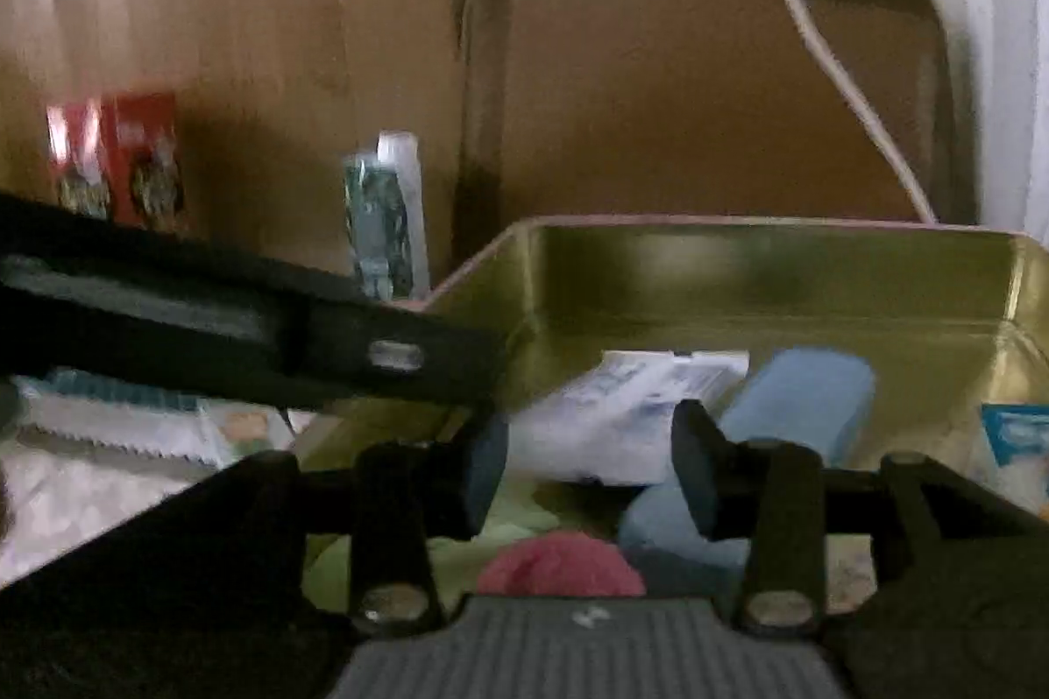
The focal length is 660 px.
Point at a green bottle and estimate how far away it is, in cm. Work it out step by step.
Position in the image: (386, 215)
Opposite edges: (346, 219), (422, 213)
Apparent span = sqrt((422 - 346)**2 + (219 - 213)**2) = 76 px
True span ~ 5.2 cm
Depth = focal length * true span / apparent span = 660 * 5.2 / 76 = 45.2 cm
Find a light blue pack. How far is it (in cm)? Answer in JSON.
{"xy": [806, 399], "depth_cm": 23.4}
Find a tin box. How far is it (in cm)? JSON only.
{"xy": [780, 268], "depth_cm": 34.1}
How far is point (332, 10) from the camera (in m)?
0.43
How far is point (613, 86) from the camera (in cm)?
42.2
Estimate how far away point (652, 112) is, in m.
0.42
